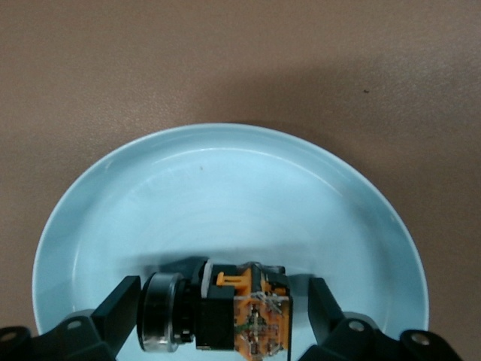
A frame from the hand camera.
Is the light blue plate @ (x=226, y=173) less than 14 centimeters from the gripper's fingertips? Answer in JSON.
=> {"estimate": true}
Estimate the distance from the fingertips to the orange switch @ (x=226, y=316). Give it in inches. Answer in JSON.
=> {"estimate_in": 1.6}
